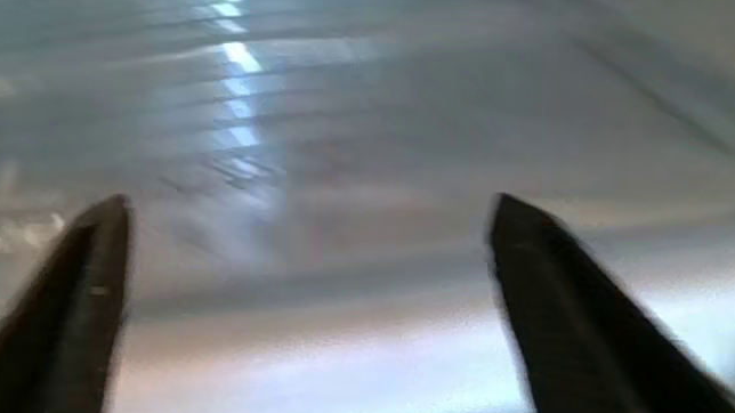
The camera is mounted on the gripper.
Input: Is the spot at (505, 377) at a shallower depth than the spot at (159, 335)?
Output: no
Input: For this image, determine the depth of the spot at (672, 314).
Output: ~250mm
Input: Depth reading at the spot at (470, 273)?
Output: ~227mm
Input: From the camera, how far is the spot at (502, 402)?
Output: ~248mm
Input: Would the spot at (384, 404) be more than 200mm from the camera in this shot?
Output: yes
